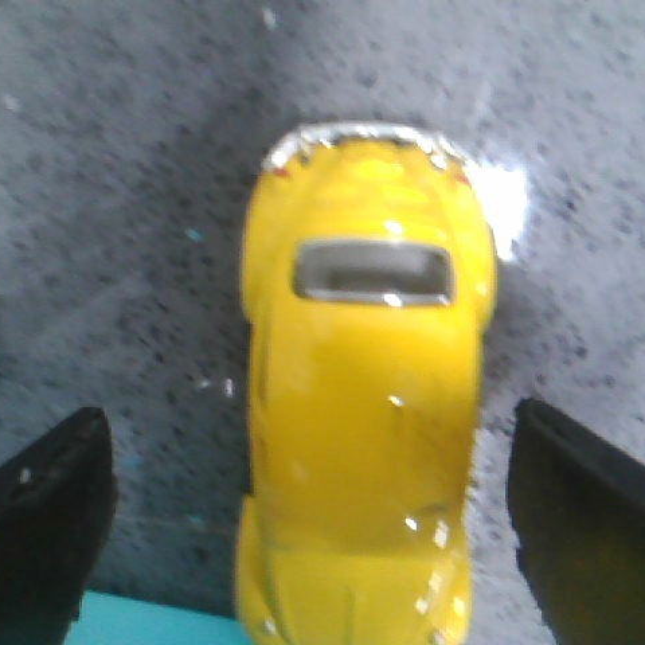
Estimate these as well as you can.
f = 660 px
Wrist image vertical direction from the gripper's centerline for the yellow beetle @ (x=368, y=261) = up
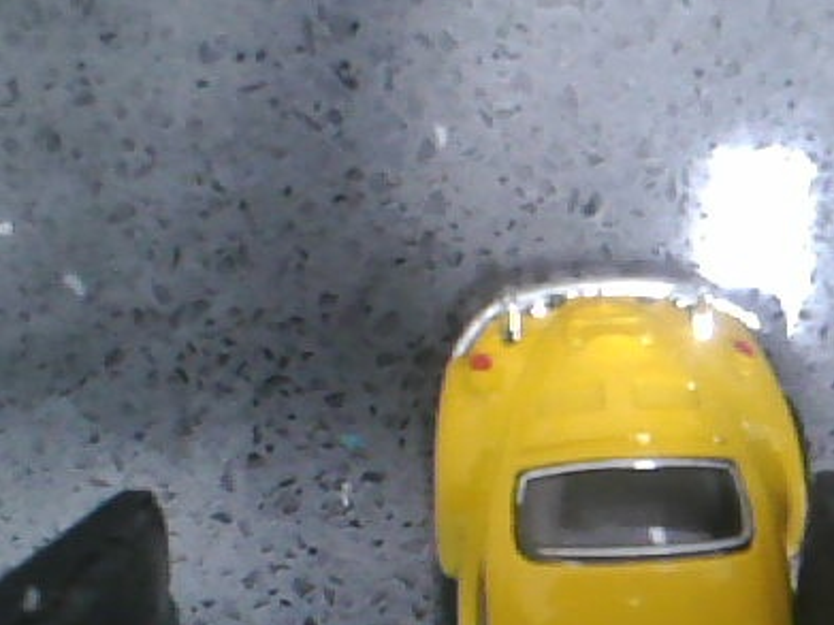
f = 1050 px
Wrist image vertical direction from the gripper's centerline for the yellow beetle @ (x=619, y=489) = up
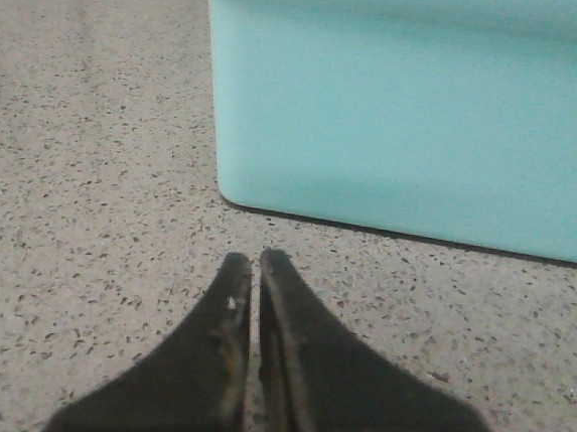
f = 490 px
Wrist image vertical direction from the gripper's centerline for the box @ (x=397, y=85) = up
